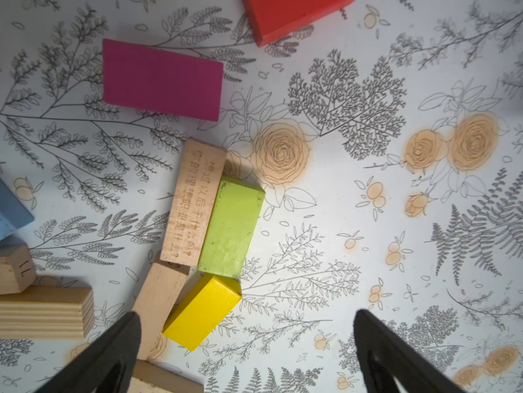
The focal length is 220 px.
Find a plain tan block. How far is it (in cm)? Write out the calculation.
Position in the image: (160, 299)
Endpoints: (136, 300), (168, 314)
Span in pixels = sqrt((168 - 136)^2 + (314 - 300)^2) = 35 px
Actual span ≈ 2.4 cm
Distance = focal length * actual span / span in pixels = 220 * 2.4 / 35 = 15.1 cm
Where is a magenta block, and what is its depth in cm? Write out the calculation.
Position in the image: (161, 79)
Endpoints: (102, 70), (221, 91)
Span in pixels = sqrt((221 - 102)^2 + (91 - 70)^2) = 121 px
Actual span ≈ 6.0 cm
Distance = focal length * actual span / span in pixels = 220 * 6.0 / 121 = 10.9 cm
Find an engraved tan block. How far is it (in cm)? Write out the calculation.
Position in the image: (189, 204)
Endpoints: (177, 264), (207, 144)
Span in pixels = sqrt((207 - 177)^2 + (264 - 144)^2) = 124 px
Actual span ≈ 7.5 cm
Distance = focal length * actual span / span in pixels = 220 * 7.5 / 124 = 13.3 cm
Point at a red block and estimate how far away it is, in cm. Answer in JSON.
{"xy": [287, 17], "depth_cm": 11.3}
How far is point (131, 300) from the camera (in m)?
0.164
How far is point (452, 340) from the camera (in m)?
0.217
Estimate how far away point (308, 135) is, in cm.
14.6
